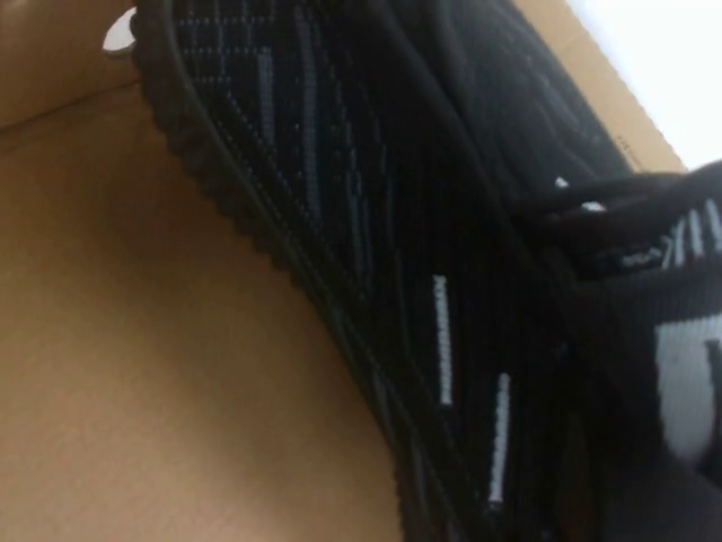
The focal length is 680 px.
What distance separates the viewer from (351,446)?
0.26 metres

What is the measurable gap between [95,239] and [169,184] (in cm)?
3.7

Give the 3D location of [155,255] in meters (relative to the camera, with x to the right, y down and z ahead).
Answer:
(-0.071, -0.008, 0.245)

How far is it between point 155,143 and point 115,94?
0.93 inches

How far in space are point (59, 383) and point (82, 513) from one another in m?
0.04

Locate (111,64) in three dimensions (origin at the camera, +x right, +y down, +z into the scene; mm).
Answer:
(-90, -80, 256)

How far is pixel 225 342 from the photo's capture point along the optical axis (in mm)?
247

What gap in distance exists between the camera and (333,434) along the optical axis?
0.26 m

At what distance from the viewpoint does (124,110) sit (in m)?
0.26

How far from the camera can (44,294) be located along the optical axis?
0.727 ft

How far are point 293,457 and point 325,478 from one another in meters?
0.01

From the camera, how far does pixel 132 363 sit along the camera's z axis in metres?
0.23

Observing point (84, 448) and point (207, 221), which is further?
point (207, 221)

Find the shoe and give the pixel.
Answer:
(373,260)

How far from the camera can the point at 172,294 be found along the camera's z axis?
0.799 ft

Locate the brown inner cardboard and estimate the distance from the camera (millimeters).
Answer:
(148, 361), 231 millimeters

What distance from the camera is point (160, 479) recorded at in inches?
8.66
